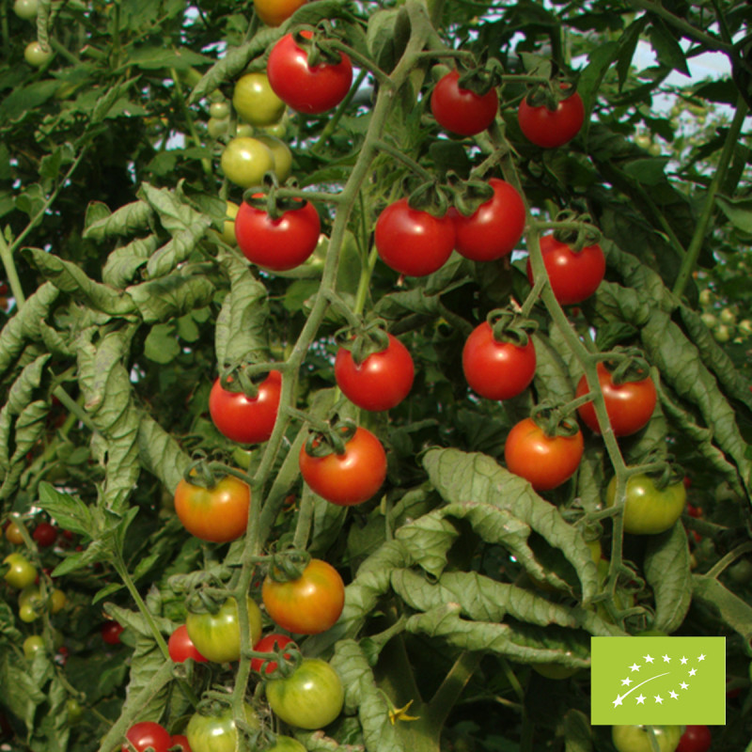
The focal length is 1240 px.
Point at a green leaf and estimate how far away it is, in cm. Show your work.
Location: (669, 577)
Edge pixels: (668, 530), (669, 634)
Size in the image = sqrt((669 - 668)**2 + (634 - 530)**2) = 104 px
Real size ~ 4.0 cm
Depth = focal length * real size / size in the image = 1240 * 4.0 / 104 = 47.7 cm
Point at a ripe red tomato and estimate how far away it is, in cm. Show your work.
Location: (347, 470)
Edge pixels: (306, 482), (385, 458)
Size in the image = sqrt((385 - 306)**2 + (482 - 458)**2) = 83 px
Real size ~ 2.8 cm
Depth = focal length * real size / size in the image = 1240 * 2.8 / 83 = 41.8 cm
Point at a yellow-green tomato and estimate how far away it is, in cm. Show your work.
Location: (649, 505)
Edge pixels: (605, 500), (683, 508)
Size in the image = sqrt((683 - 605)**2 + (508 - 500)**2) = 78 px
Real size ~ 2.9 cm
Depth = focal length * real size / size in the image = 1240 * 2.9 / 78 = 46.1 cm
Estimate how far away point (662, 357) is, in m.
0.48
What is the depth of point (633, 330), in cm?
49.2
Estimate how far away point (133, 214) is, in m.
0.52
